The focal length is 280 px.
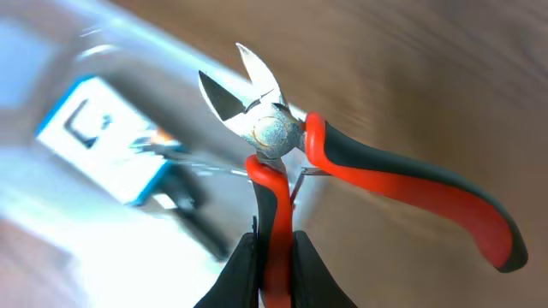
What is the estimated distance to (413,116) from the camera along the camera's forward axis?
1.077 ft

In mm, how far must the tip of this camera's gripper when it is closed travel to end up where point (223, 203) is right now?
234

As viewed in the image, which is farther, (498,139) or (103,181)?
(498,139)

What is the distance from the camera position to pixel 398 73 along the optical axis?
33.1cm

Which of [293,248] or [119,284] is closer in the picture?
[293,248]

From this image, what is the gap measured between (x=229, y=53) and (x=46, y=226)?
0.292 metres

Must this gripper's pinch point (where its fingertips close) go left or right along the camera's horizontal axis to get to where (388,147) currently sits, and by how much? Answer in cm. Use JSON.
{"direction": "right", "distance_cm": 13.8}

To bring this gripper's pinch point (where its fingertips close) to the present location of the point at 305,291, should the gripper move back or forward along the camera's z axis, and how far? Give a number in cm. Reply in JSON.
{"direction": "back", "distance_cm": 3.5}

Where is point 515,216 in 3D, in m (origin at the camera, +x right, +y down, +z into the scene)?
(0.287, 0.074, 0.323)

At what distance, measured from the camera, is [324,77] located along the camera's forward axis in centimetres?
33.0

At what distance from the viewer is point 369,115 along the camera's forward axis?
0.328 m

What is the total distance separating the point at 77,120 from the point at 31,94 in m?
0.101

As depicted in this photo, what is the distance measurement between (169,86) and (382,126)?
25.5 centimetres

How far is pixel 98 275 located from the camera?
31.6cm

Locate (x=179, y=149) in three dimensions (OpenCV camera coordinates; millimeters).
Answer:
(-99, -4, 298)

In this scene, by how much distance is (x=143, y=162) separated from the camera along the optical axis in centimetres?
27.7

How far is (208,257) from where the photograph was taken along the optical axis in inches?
12.51

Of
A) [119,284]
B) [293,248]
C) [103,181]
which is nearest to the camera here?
[293,248]

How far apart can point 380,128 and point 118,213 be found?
32.1 cm

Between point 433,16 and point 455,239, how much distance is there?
26.8 centimetres

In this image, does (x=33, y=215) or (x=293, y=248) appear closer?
(x=293, y=248)

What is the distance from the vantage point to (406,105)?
1.079ft

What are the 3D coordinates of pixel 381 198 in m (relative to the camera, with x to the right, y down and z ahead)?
(0.128, 0.053, 0.323)

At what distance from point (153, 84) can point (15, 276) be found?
27.0 centimetres

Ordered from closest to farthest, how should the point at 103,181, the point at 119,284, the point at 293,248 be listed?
the point at 293,248
the point at 103,181
the point at 119,284

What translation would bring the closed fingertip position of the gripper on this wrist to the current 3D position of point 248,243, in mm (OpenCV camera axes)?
(-7, -7, -11)

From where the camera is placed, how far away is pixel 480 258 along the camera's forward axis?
12.58 inches
